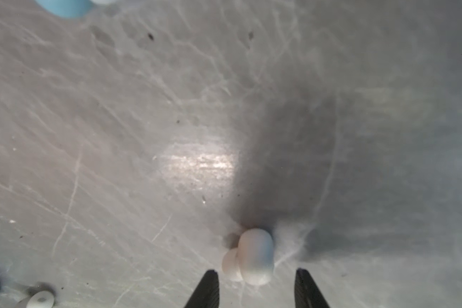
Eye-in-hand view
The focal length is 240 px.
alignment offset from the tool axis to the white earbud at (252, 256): Left 0.0 centimetres and up 1.2 centimetres
